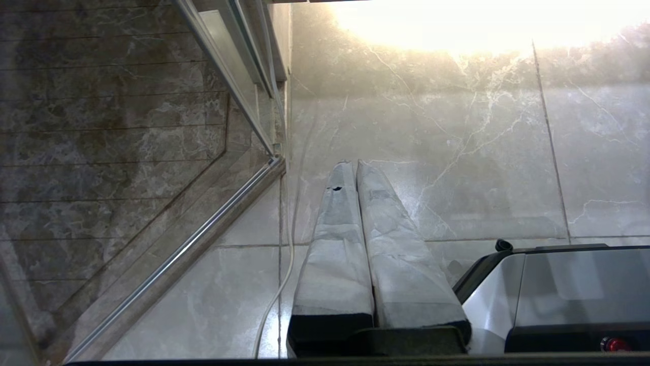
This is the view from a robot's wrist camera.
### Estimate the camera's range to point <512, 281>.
about 41.4 cm

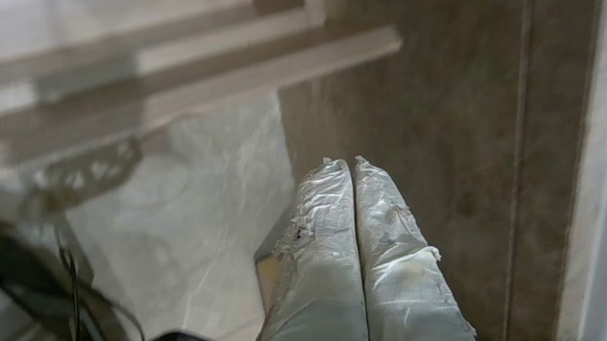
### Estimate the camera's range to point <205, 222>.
about 87.3 cm

